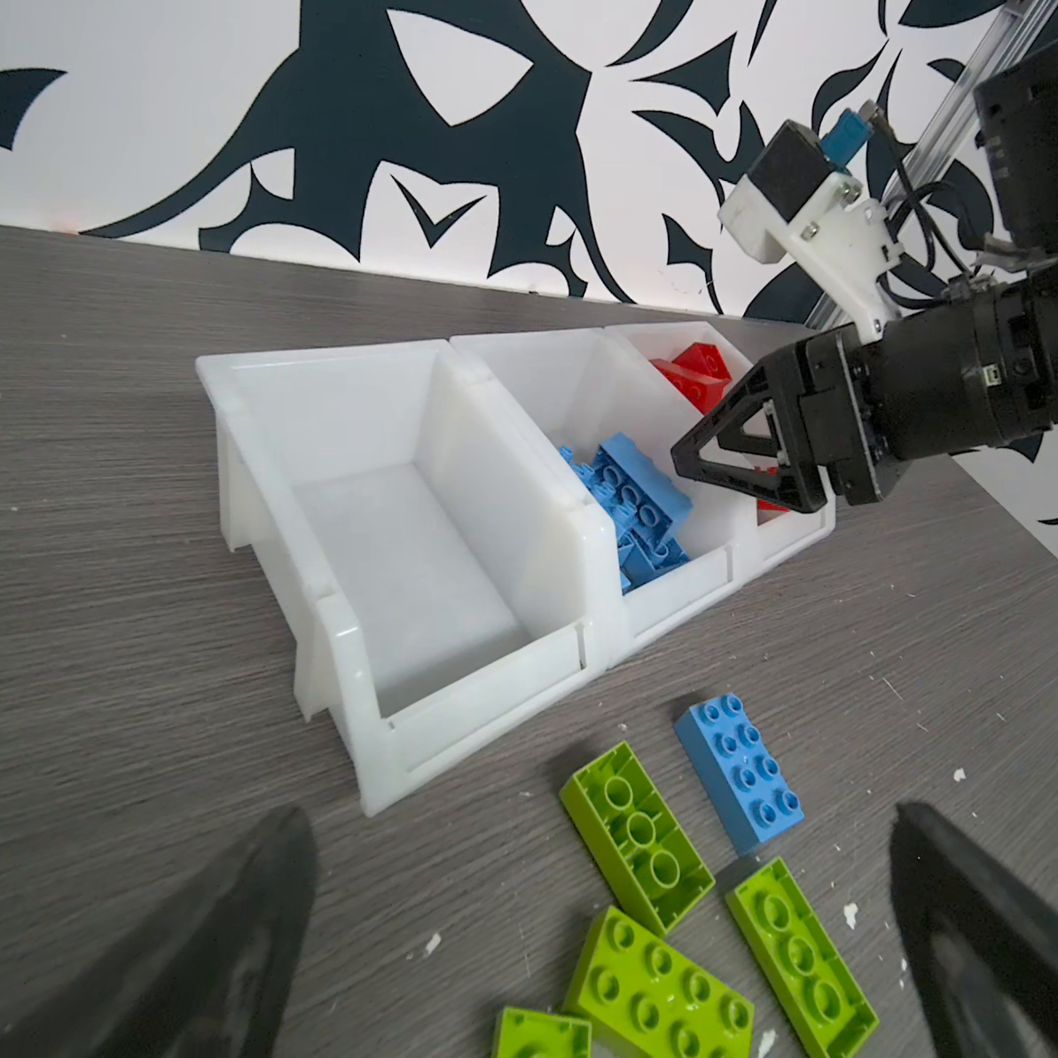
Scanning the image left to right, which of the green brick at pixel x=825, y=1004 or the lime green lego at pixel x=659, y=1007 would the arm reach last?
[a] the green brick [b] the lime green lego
[a] the green brick
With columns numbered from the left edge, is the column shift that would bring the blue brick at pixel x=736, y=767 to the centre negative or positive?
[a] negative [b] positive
[a] negative
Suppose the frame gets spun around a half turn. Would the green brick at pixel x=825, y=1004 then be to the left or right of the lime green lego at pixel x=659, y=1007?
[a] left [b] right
[a] left
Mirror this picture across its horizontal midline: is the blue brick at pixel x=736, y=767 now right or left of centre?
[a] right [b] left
[a] right
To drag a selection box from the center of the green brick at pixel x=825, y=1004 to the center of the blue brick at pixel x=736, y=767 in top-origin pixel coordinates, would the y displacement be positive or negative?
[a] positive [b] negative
[b] negative
